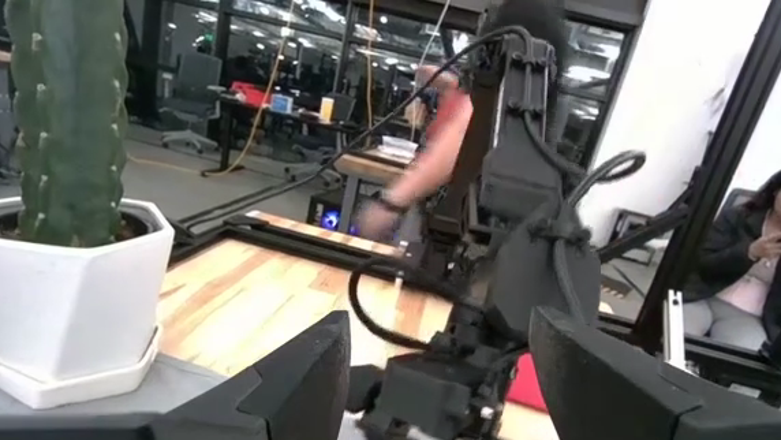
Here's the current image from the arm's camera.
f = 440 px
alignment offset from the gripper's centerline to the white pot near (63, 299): 9.8 inches left / 3.3 inches down
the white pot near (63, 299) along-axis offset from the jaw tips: 7.2 inches
